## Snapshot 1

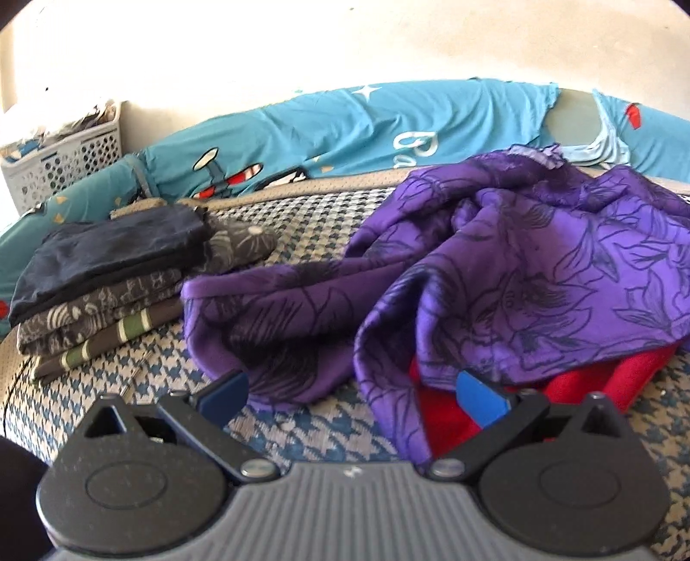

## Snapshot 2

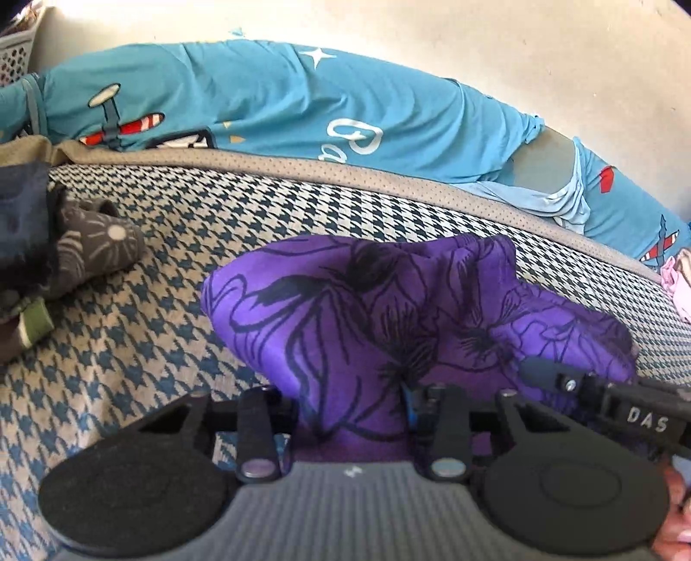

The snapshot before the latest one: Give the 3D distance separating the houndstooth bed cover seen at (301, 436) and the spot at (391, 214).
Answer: They're about 20.4 cm apart.
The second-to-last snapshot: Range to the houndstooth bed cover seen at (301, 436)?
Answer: Roughly 17.4 cm from the viewpoint.
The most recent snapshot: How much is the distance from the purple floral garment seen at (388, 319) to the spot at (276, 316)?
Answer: Close to 5.6 cm.
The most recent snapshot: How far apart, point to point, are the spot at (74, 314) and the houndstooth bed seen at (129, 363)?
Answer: About 7.9 cm, straight-line.
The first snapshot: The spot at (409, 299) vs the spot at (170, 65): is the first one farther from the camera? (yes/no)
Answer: No.
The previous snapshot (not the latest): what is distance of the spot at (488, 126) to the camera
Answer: Approximately 44.7 cm.
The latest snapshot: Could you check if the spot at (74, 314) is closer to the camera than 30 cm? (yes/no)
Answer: Yes.
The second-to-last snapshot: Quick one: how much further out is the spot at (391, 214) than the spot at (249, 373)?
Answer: 10.4 cm farther.
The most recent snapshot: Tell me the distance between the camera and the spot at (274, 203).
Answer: It's 33.3 cm away.
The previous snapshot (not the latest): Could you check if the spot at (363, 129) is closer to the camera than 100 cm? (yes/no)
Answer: Yes.
